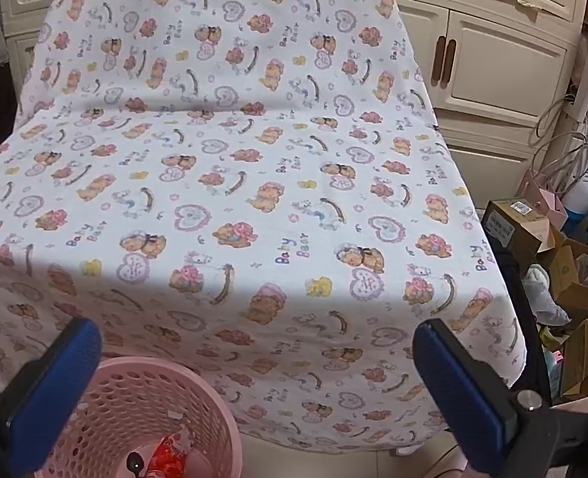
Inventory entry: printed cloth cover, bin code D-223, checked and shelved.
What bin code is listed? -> D-223
Which of these two is further from the camera: the spot at (x=342, y=312), the spot at (x=102, y=109)? -> the spot at (x=102, y=109)
what is distance of the spot at (x=139, y=37) to the camera
No need to be exact. -> 44 cm
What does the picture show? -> A white cloth with a colourful teddy bear print is draped over a piece of furniture, with a pink basket in front of it and two dark blue gripper fingers at the edges.
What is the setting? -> It is an indoor room with cream cabinets and a cloth-covered surface.
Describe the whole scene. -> A white cloth printed with bears, hearts and rainbows covers a large surface and hangs down at the front. A pink perforated basket with a red item inside sits at the lower left, and cardboard boxes and other clutter are at the right. Cream cabinets stand behind, and two dark blue gripper fingers reach in from the sides.
Assess if the spot at (x=437, y=204) is at a larger distance from the camera than the spot at (x=310, y=427). (yes/no) -> no
Work out whether the spot at (x=548, y=305) or the wrapper near (x=165, y=472) is the more distant one. -> the spot at (x=548, y=305)
